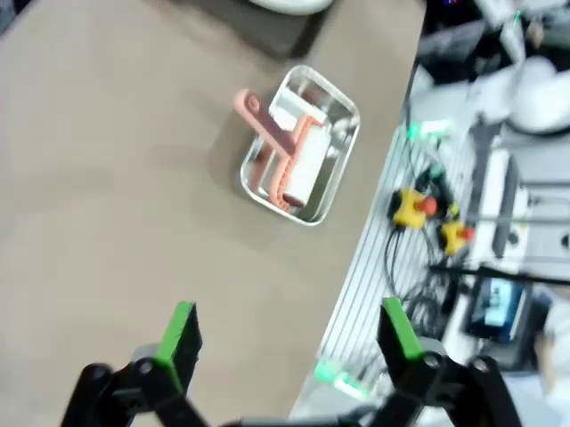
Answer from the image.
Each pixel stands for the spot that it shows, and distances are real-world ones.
* **point (77, 169) to point (251, 288) dist:** 260 mm.
* **depth reading for point (255, 232):** 415 mm.
* **point (511, 275) observed depth:** 562 mm.
* **point (523, 299) observed depth:** 798 mm.
* **point (397, 210) distance from lens:** 730 mm.
* **point (511, 275) / point (235, 237) distance:** 578 mm.
